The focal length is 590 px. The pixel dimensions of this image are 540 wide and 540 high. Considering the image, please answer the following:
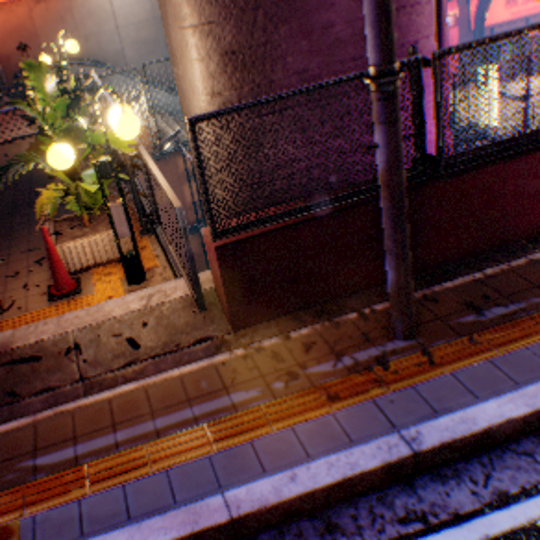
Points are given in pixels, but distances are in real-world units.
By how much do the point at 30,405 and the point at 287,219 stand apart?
2.98 meters

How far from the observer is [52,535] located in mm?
4229

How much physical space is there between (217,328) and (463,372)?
2230mm

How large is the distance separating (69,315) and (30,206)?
4.18 meters

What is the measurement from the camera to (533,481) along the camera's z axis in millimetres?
4529

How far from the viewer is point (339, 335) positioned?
5.82m

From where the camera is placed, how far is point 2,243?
27.6ft

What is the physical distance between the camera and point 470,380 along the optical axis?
202 inches

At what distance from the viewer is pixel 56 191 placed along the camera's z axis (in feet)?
22.7

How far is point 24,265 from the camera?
766 centimetres

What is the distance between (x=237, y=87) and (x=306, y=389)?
342 cm

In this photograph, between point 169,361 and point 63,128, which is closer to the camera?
point 169,361

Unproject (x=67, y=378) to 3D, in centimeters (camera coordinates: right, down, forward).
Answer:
(-199, 104, 561)

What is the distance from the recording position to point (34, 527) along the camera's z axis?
4.29 metres

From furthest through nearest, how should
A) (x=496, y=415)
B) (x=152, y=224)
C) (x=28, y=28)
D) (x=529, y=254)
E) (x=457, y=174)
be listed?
(x=28, y=28) > (x=152, y=224) > (x=529, y=254) > (x=457, y=174) > (x=496, y=415)

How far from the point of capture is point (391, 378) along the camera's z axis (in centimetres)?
523

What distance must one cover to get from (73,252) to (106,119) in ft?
11.0

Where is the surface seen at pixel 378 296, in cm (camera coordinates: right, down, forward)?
(102, 24, 625)

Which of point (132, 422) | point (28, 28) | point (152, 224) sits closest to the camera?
point (132, 422)

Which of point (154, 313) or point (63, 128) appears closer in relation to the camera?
point (154, 313)

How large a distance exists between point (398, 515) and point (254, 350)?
1.94 m

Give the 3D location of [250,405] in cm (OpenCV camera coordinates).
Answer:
(-21, 112, 514)

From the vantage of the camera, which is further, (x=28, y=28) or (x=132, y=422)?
(x=28, y=28)
